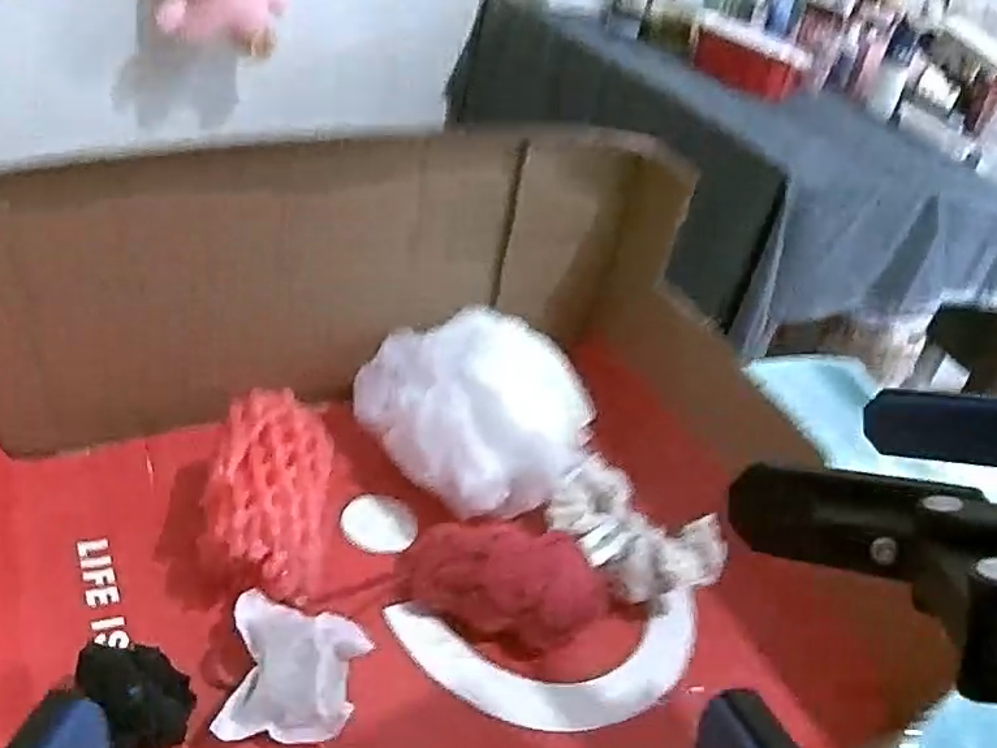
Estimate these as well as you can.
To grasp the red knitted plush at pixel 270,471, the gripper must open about 4 centimetres.
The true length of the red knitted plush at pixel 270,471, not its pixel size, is 7 centimetres.
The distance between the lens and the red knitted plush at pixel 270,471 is 28 centimetres.
